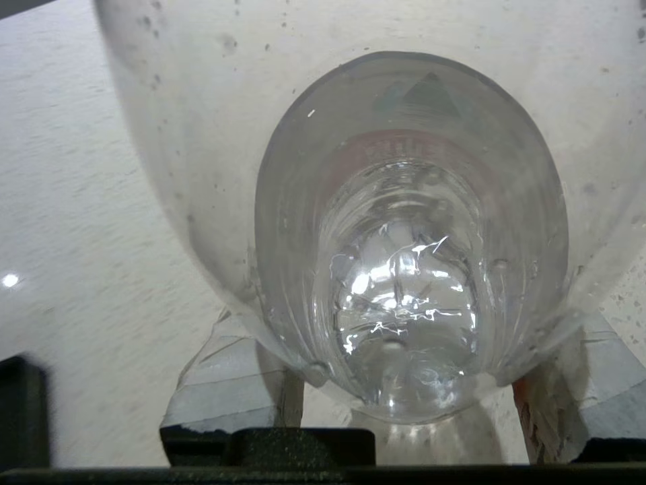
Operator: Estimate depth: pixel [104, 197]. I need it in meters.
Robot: Approximately 0.292 meters.
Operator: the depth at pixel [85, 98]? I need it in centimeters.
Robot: Approximately 33.1 centimeters.
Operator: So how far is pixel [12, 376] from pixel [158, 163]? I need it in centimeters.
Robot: Estimated: 14.5 centimeters.
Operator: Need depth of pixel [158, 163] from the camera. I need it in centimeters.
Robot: Looks like 28.8 centimeters.
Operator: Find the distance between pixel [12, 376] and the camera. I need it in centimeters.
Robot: Around 24.9 centimeters.
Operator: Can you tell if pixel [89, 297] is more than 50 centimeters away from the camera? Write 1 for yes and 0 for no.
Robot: 0
